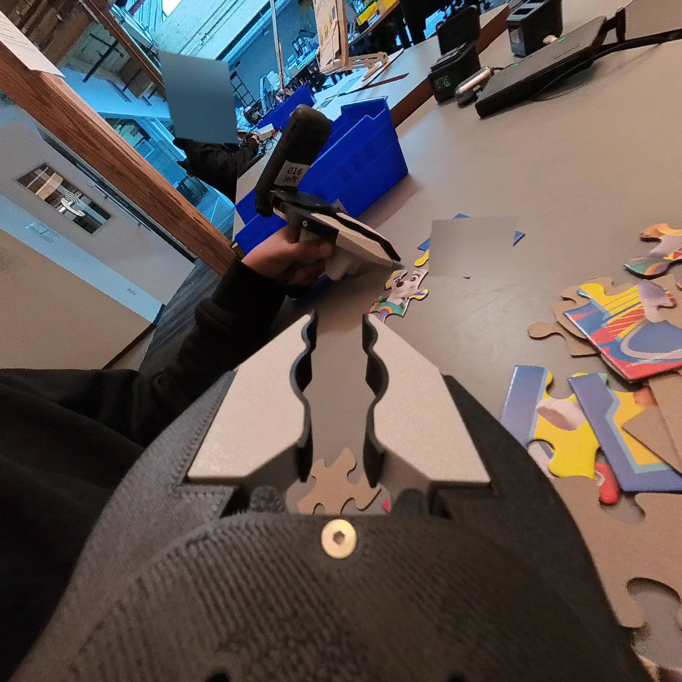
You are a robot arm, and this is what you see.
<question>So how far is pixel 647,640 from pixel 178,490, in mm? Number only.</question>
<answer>172</answer>
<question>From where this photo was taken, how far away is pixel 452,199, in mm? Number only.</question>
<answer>339</answer>
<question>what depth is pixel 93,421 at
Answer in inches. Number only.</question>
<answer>12.4</answer>
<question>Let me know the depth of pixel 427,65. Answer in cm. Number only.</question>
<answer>65.0</answer>
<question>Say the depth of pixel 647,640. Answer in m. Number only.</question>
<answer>0.105</answer>
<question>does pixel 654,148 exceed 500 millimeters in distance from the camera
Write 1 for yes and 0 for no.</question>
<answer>0</answer>
